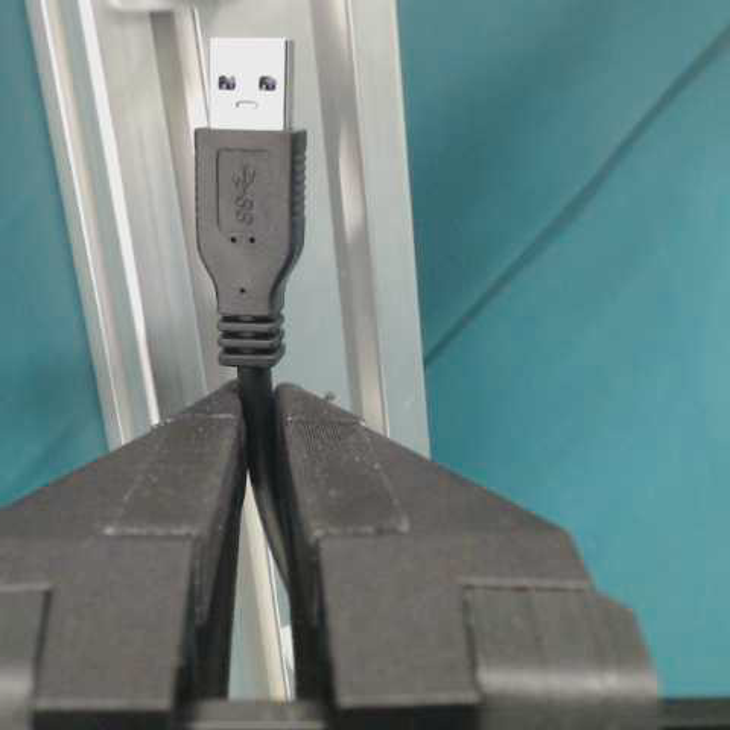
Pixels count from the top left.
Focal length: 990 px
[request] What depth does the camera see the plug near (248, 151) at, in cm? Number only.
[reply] 14.2
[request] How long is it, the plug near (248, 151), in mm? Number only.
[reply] 48
